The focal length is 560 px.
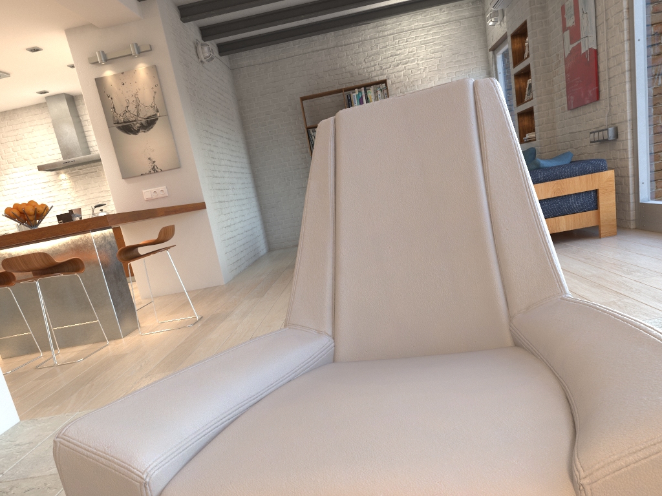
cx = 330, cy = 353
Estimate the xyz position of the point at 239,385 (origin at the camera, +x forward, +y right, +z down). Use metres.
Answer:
(1.17, -0.19, 0.07)

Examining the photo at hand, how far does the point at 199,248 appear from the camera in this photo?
20.6 ft

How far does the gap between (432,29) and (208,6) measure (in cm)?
375

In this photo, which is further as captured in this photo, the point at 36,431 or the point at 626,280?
the point at 626,280

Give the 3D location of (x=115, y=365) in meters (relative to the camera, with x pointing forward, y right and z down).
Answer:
(3.58, -1.37, 0.08)

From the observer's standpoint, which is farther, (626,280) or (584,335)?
(626,280)

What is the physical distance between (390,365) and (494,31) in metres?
8.44

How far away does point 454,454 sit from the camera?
79 centimetres

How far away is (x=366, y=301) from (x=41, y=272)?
11.6ft

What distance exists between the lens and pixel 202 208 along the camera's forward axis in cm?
596

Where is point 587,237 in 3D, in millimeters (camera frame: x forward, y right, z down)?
(4860, 2210, -992)

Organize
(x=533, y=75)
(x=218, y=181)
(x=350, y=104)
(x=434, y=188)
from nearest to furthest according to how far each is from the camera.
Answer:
(x=434, y=188) → (x=533, y=75) → (x=218, y=181) → (x=350, y=104)

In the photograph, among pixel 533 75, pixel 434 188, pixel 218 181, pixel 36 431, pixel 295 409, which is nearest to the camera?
pixel 295 409

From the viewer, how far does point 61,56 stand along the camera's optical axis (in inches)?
256

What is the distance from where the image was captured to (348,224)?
1370 millimetres

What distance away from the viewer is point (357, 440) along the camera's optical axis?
88 cm

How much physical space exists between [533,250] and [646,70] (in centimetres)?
425

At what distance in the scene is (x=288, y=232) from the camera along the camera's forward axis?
31.0 ft

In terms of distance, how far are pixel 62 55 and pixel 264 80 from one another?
3.20 meters

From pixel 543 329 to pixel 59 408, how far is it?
8.42ft

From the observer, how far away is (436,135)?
1.31 m

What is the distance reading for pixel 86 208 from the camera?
29.2ft

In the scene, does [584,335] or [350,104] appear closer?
[584,335]
